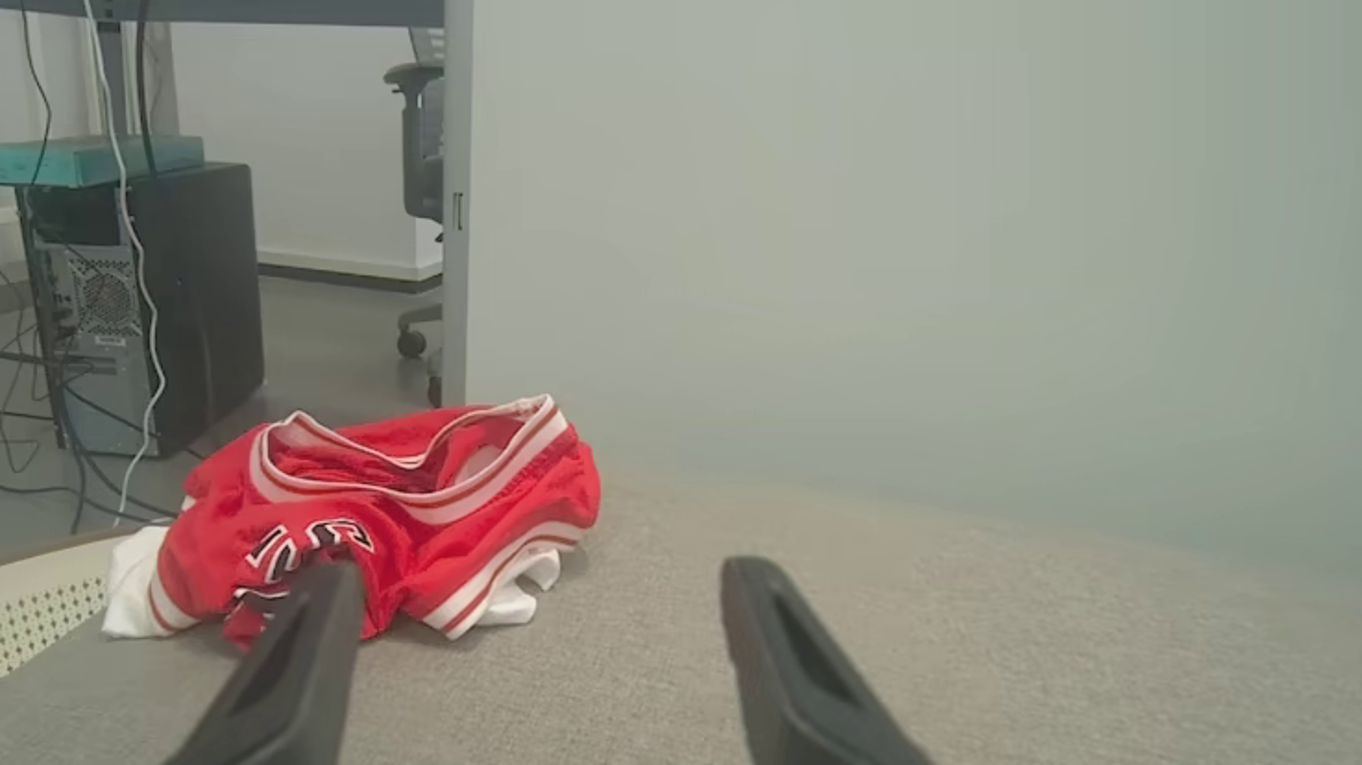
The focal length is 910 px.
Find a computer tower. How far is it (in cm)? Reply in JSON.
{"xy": [108, 329], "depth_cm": 141.4}
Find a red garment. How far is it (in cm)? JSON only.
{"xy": [437, 496], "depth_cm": 40.9}
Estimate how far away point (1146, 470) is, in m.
0.792
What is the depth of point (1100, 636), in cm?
40.6
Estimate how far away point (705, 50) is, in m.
0.775
